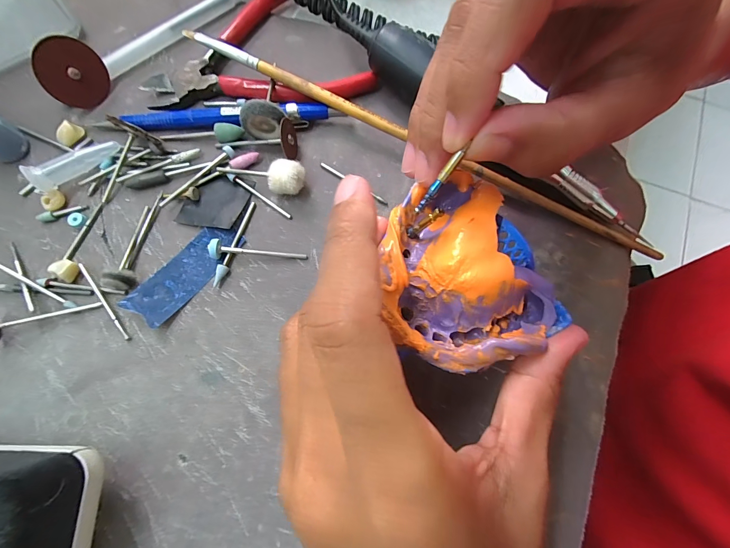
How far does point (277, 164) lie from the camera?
0.166m

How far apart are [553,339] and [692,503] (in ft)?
0.539

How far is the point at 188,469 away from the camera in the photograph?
0.143 meters

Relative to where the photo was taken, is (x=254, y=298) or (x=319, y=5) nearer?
(x=254, y=298)

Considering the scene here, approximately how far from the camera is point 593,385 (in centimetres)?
15.9

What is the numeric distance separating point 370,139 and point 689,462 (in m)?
0.261

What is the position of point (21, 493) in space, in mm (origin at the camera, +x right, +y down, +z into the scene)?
(-102, 65, 98)

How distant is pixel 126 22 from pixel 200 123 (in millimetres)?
94

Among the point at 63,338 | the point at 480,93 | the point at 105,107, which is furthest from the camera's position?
the point at 105,107

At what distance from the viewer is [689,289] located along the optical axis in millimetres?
265

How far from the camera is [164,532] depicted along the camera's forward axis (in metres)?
0.136

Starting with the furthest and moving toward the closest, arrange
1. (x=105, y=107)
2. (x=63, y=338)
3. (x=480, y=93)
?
(x=105, y=107) → (x=63, y=338) → (x=480, y=93)

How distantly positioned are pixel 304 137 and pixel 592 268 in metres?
0.171

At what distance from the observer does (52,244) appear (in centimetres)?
16.6

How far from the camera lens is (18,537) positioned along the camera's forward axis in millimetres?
95

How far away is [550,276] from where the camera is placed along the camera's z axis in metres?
0.173

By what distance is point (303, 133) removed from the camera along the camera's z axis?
0.187 m

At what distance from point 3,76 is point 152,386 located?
0.202m

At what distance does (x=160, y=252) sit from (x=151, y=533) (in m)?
0.123

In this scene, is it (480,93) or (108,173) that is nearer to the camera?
(480,93)

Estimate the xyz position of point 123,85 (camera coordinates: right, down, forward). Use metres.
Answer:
(-0.139, -0.109, 0.190)

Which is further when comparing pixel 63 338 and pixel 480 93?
pixel 63 338

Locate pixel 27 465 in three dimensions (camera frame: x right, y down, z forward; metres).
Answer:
(-0.110, 0.062, 0.107)
